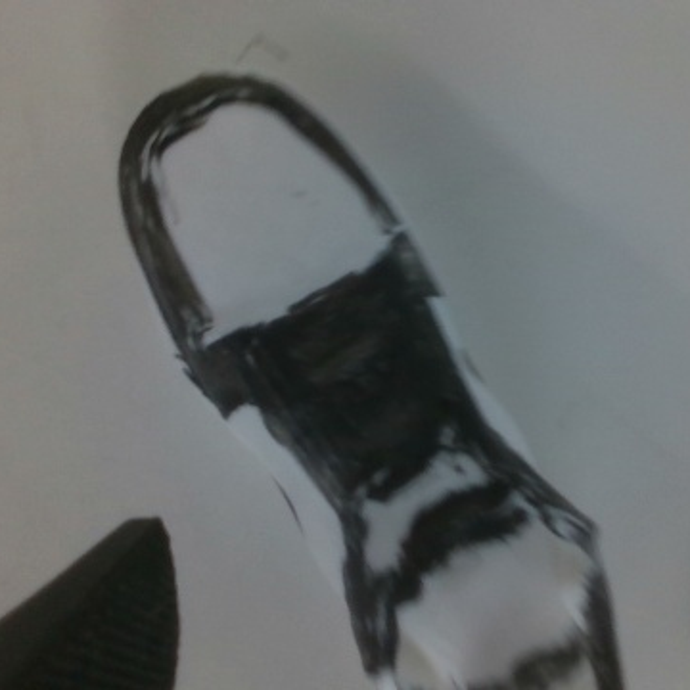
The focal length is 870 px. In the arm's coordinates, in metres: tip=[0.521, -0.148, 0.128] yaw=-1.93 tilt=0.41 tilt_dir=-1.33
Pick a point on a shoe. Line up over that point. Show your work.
Shoe: pixel (455, 552)
Where the gripper would land: (364, 486)
Error right in the picture ≈ 0.013 m
Error up in the picture ≈ -0.011 m
Picture right, in the arm's axes = (cos(yaw), sin(yaw)) = (cos(-1.93), sin(-1.93)) = (-0.352, -0.936)
Picture up, in the arm's axes = (-sin(yaw), cos(yaw)) = (0.936, -0.352)
Move = error right × picture right + error up × picture up = 0.013 × (-0.352, -0.936) + (-0.011) × (0.936, -0.352) = (-0.015, -0.008) m
New position = tip + move = (0.521, -0.148) + (-0.015, -0.008) = (0.506, -0.156) m
Length of the move = √((-0.015)² + (-0.008)²) = 0.017 m
Lined up before moving (within 0.02 m)? 0.017 < 0.02, so yes
